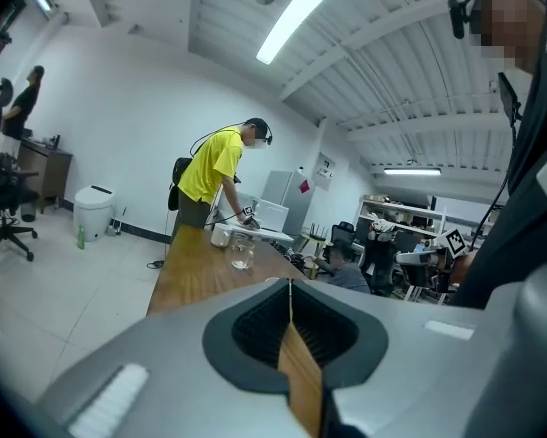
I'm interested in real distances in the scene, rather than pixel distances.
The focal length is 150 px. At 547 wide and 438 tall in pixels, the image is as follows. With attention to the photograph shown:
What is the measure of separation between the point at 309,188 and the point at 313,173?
1.856ft

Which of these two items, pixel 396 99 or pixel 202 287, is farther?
pixel 396 99

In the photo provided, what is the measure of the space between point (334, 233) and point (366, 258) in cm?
97.7

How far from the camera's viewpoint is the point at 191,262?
51.2 centimetres

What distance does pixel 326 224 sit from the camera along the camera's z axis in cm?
290.9

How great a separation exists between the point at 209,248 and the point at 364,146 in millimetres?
3541

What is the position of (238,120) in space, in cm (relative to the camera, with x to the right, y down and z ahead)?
(-53.8, -142.1, 191.2)

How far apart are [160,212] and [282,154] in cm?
199.9

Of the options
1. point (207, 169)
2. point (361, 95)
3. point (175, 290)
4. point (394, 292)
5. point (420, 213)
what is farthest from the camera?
point (420, 213)

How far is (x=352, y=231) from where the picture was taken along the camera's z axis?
2.772 metres

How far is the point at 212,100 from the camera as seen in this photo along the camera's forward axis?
1.685 meters

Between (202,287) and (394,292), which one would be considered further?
(394,292)

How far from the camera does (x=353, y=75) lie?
125.1cm

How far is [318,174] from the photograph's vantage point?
249.3 cm

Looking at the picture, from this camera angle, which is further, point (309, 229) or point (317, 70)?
point (309, 229)

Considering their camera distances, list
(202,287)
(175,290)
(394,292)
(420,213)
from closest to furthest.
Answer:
(175,290)
(202,287)
(394,292)
(420,213)

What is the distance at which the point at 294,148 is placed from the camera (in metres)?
2.387

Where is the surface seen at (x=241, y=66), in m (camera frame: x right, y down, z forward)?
(-0.559, -2.318, 1.638)

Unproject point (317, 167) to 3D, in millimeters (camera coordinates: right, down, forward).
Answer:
(763, -899, 2451)

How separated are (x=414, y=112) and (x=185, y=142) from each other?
10.602ft

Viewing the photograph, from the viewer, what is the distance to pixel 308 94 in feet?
6.406

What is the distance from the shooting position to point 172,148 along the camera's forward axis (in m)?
1.662

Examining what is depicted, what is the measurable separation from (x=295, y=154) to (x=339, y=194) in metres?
1.250
